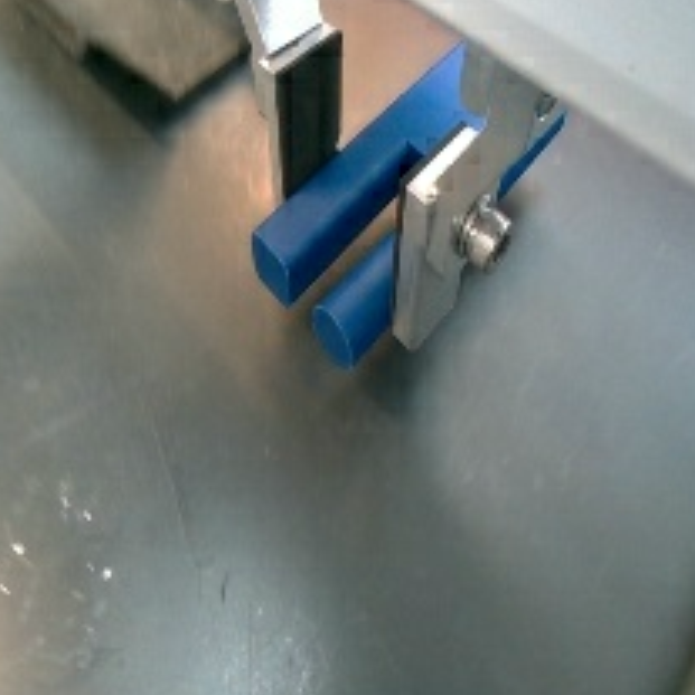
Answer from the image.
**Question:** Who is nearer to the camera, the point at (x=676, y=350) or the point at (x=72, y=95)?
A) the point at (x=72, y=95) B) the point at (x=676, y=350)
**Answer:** B

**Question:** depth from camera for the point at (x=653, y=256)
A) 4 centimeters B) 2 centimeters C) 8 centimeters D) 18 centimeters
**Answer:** D

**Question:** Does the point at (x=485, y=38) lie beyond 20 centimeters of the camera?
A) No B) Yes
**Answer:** A

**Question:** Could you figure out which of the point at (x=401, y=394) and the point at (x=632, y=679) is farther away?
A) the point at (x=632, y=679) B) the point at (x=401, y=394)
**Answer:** B

